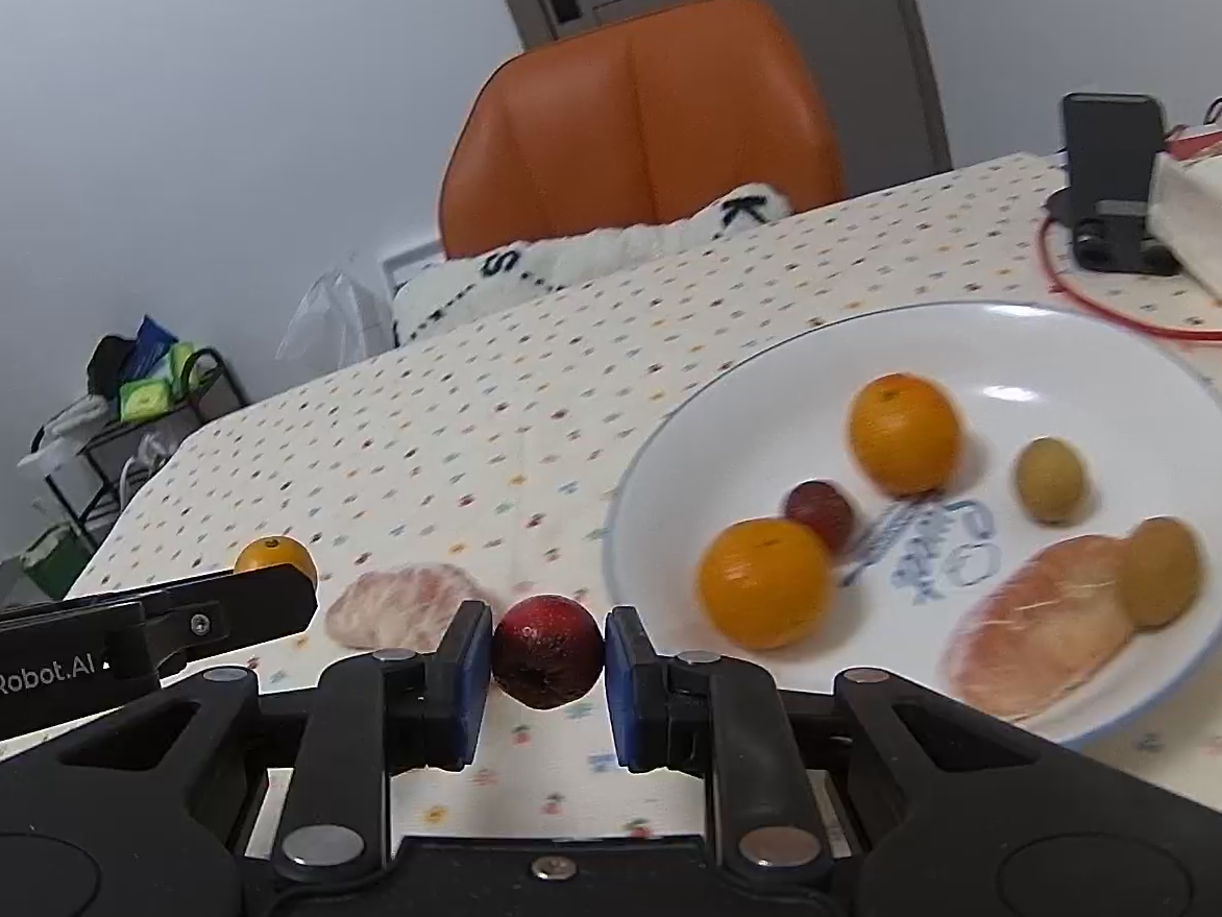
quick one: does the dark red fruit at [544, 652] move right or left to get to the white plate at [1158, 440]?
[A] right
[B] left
A
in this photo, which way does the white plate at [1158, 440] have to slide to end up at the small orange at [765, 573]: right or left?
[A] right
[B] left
B
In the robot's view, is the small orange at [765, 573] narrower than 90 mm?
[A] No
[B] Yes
B
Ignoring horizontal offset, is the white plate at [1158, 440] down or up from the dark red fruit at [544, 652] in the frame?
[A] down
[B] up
B
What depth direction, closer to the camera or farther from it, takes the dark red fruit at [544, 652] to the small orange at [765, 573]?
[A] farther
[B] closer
A
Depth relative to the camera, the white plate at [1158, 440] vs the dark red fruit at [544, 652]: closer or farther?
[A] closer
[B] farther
B
